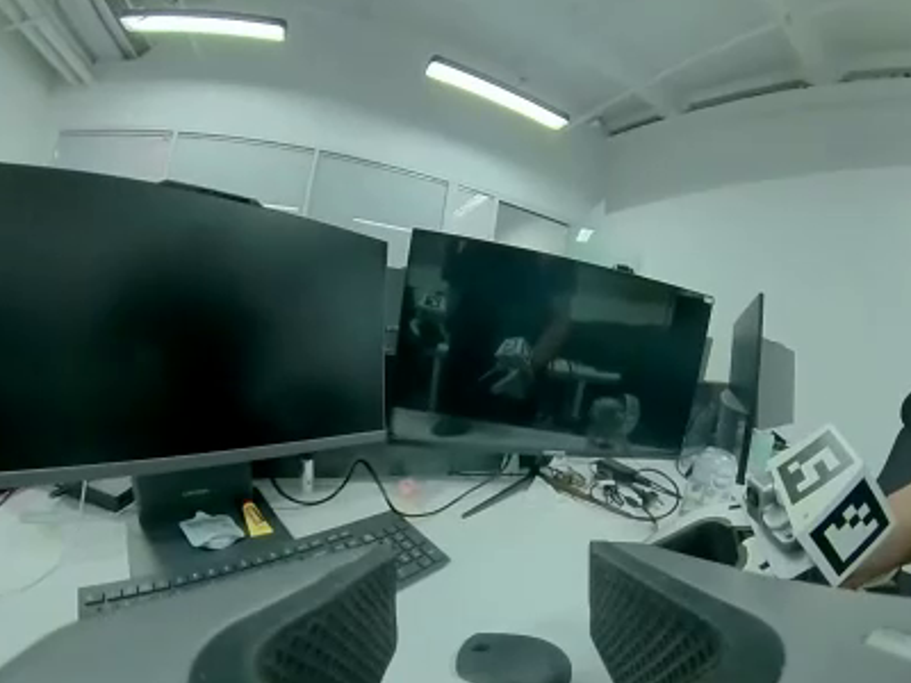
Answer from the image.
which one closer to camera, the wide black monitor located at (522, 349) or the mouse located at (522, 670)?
mouse
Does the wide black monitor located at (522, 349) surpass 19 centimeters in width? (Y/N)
Y
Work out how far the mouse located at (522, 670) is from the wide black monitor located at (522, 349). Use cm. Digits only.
46.3
